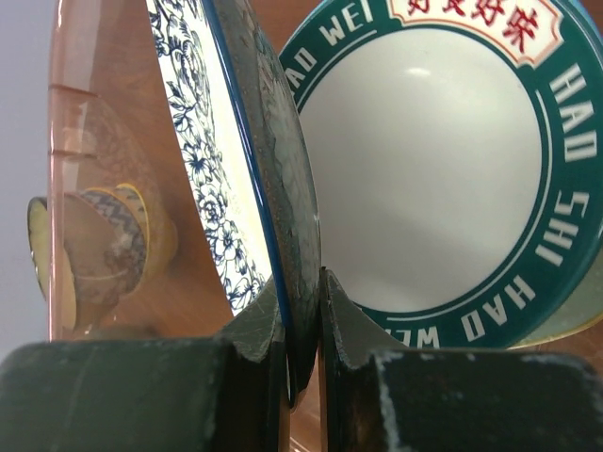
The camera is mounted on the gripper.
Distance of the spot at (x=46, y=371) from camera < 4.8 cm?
yes
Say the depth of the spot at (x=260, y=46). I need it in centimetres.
10.7
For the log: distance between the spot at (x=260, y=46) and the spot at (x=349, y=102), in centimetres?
10.8
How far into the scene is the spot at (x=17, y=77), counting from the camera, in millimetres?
553
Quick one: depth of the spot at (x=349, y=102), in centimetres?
20.7
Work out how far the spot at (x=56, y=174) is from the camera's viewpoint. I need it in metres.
0.234
